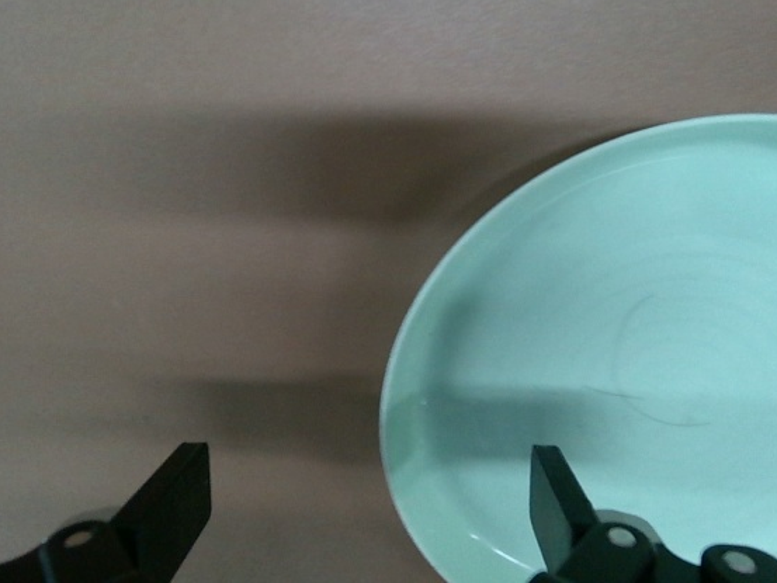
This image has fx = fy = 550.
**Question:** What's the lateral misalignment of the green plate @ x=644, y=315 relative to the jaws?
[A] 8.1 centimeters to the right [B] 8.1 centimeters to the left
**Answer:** [A] 8.1 centimeters to the right

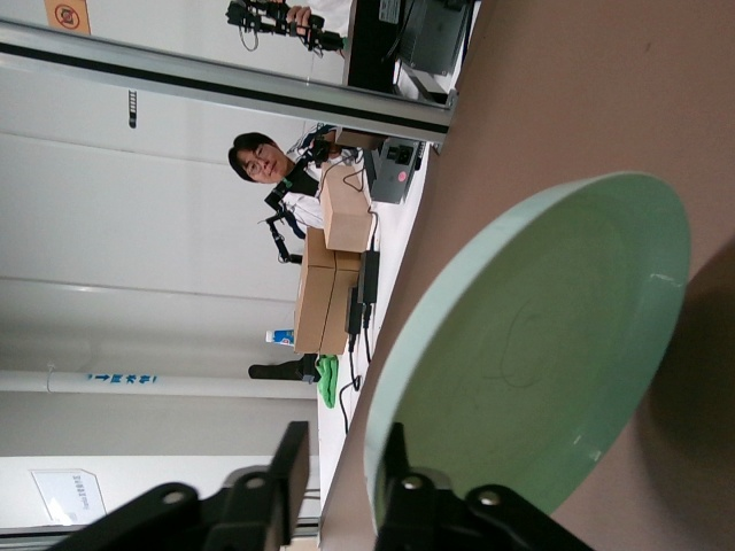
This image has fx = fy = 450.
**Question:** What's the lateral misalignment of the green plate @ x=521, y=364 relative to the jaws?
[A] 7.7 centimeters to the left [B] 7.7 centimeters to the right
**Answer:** [B] 7.7 centimeters to the right

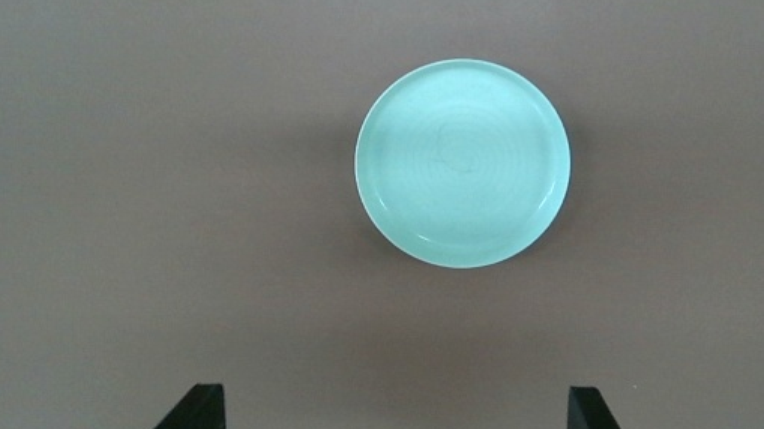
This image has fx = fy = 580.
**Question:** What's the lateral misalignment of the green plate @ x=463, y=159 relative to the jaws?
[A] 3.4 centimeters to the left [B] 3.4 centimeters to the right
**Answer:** [B] 3.4 centimeters to the right

